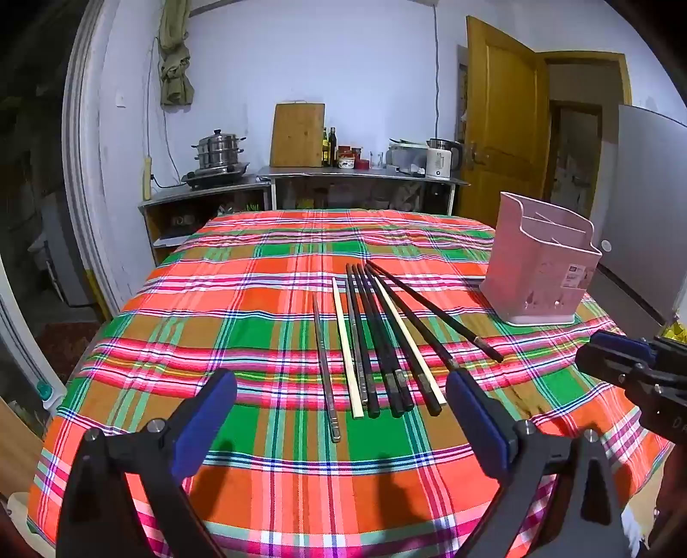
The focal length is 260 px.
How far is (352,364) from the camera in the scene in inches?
8.71

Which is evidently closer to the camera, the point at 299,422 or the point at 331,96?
the point at 299,422

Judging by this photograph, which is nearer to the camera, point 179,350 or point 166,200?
point 179,350

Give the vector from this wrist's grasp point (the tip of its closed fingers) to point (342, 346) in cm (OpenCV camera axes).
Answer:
(0.3, 1.2, 10.9)

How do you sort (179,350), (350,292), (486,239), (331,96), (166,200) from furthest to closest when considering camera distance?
(331,96) → (166,200) → (486,239) → (350,292) → (179,350)

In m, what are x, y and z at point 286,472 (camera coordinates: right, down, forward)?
(-0.034, 0.113, 0.139)

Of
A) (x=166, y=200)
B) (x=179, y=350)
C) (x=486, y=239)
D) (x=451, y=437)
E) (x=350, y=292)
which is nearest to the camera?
(x=451, y=437)

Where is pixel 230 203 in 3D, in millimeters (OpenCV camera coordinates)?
(-576, -484, 1255)

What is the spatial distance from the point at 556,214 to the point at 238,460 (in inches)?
18.21

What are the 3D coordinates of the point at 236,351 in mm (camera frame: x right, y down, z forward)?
(-95, 52, 229)

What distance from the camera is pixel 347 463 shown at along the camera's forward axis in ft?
0.484

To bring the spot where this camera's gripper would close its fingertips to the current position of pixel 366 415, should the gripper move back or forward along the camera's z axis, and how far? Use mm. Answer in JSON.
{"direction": "forward", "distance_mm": 51}

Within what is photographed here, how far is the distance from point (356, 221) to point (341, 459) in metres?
0.511

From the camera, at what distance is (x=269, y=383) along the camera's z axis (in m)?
0.201

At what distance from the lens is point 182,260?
37.5 cm

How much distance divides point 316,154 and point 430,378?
1.575 m

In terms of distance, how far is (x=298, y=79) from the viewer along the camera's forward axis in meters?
1.239

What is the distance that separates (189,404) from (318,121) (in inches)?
66.94

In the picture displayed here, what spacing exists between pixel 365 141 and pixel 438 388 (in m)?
1.714

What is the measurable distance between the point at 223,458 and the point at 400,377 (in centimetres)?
15.0

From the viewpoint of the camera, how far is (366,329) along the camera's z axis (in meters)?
0.263

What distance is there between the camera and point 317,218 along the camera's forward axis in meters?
0.598

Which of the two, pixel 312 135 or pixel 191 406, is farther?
pixel 312 135

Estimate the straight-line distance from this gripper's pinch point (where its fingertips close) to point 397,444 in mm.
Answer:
85

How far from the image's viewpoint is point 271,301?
0.293 meters

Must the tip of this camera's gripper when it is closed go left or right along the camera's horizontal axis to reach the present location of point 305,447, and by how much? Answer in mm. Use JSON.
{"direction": "left", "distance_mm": 23}

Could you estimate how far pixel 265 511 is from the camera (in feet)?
0.372
